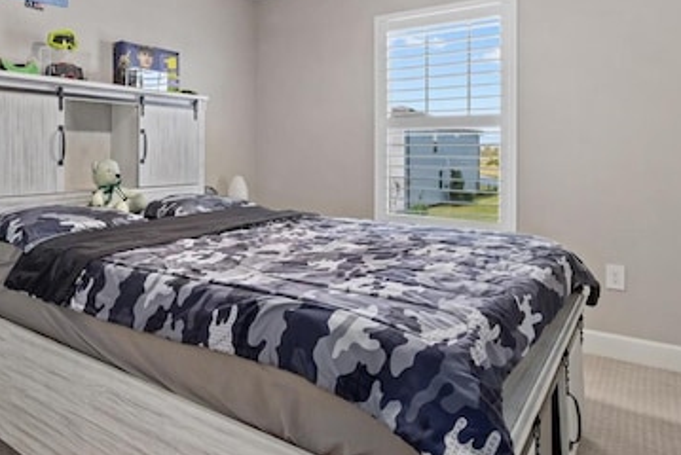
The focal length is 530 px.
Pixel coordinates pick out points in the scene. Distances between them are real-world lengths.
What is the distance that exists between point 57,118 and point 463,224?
2.64 meters

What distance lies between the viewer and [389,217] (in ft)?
13.1

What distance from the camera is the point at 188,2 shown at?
3.59 metres

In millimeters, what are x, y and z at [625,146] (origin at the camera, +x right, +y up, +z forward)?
(1532, 474, 3279)

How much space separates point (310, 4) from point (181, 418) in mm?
3523

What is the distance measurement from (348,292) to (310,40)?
317cm

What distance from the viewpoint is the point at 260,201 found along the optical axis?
14.7 ft

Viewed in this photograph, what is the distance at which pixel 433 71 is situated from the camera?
374 centimetres

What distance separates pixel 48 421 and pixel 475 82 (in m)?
3.11

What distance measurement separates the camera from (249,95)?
170 inches

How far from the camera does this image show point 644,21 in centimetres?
314

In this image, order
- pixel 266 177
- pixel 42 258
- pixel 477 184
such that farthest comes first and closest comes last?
pixel 266 177, pixel 477 184, pixel 42 258

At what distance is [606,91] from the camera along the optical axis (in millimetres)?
3278

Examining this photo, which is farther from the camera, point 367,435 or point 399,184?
point 399,184

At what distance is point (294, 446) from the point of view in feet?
4.06

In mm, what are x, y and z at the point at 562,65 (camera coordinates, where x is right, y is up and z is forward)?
(1272, 980, 3362)

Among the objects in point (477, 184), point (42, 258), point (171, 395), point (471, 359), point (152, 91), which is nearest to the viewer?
point (471, 359)

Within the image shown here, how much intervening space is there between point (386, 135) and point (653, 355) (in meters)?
1.98

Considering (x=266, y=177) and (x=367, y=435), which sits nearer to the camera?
(x=367, y=435)

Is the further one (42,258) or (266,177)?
(266,177)

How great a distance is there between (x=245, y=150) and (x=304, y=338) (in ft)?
11.0

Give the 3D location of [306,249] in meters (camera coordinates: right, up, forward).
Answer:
(-0.15, -0.08, 2.05)

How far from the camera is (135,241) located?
1877mm
